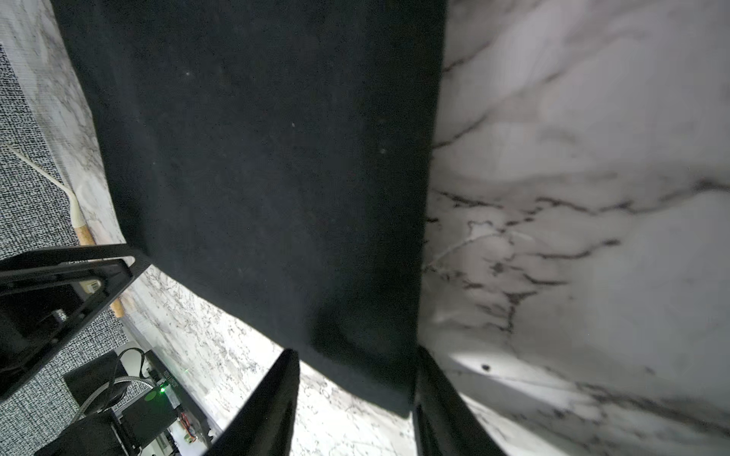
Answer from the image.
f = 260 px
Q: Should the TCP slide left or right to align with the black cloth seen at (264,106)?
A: Left, as far as I can tell.
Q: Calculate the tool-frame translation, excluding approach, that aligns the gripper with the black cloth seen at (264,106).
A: You'd move 2.7 cm left and 8.3 cm up.
